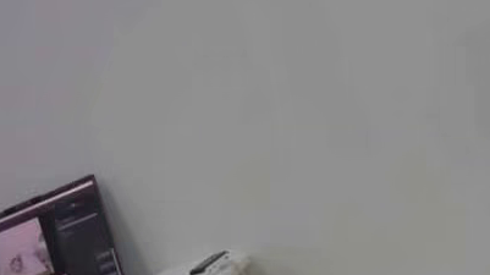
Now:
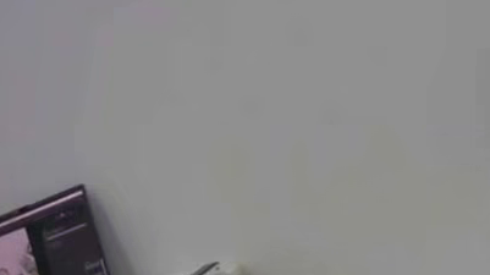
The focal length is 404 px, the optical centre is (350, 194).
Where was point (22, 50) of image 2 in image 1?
[32, 41]
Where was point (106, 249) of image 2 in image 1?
[117, 239]
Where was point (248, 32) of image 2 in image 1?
[256, 20]
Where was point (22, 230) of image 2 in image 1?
[35, 220]
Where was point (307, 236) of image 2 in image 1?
[315, 225]
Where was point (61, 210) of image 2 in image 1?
[72, 201]
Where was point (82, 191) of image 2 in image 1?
[92, 181]
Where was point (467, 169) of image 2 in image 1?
[476, 157]
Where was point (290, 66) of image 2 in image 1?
[297, 54]
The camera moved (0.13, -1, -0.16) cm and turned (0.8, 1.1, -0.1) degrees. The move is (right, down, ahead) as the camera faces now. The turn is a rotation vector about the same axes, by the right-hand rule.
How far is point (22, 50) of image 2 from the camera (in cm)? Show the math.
Match in image 1: (32, 41)
Lens distortion: small
Without the rotation = (32, 41) rotated by (-0.8, -1.1, 0.1) degrees = (21, 45)
Shift in y = 45 − 50 = -5 px, too small to triangulate
Depth ≈ 75.4 cm
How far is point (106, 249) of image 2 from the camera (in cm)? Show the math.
Match in image 1: (117, 239)
Lens distortion: small
Without the rotation = (117, 239) rotated by (-0.8, -1.1, 0.1) degrees = (106, 245)
Shift in y = 245 − 249 = -4 px, too small to triangulate
Depth ≈ 80.6 cm
